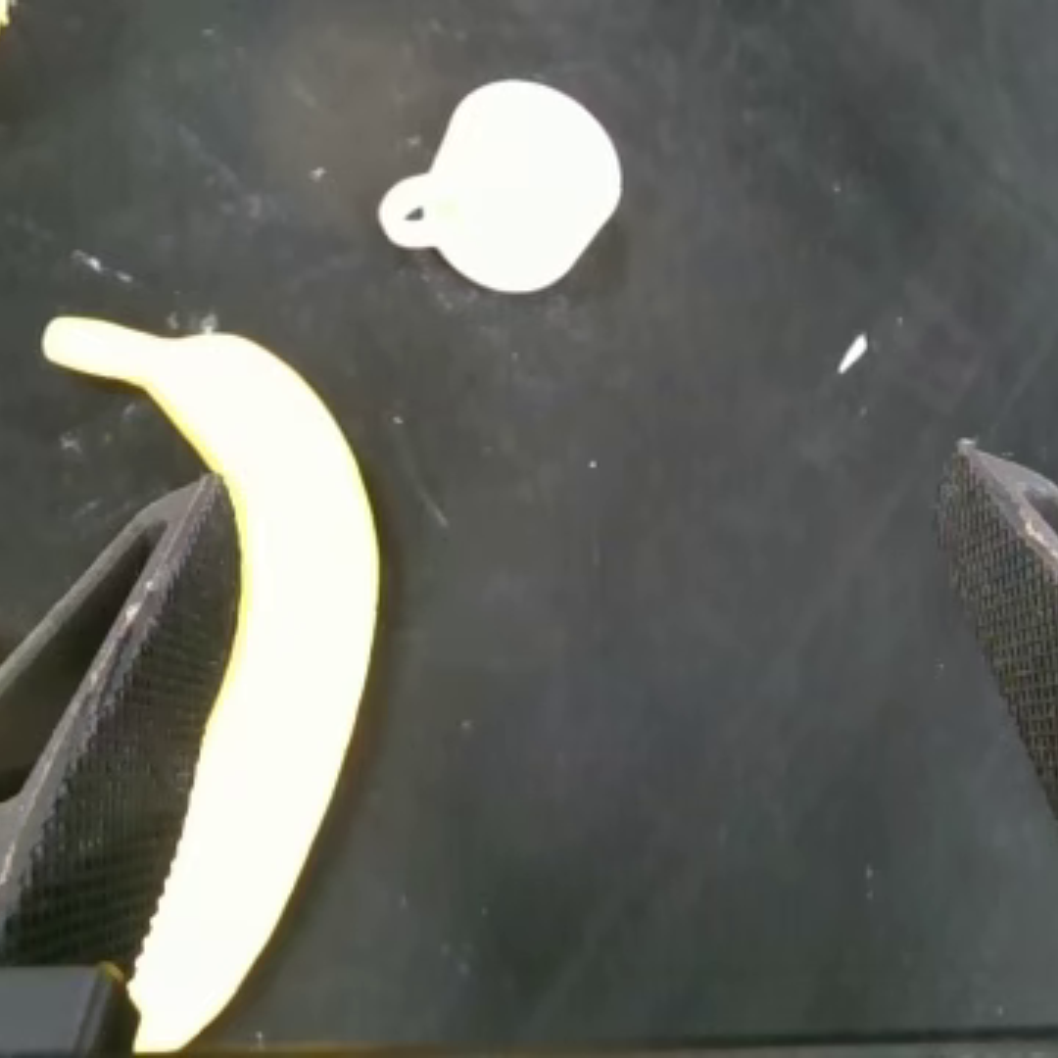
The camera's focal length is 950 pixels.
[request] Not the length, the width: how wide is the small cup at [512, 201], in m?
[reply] 0.054 m
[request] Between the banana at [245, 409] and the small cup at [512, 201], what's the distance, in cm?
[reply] 10.2 cm
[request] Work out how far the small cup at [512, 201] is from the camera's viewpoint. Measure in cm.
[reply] 28.0 cm
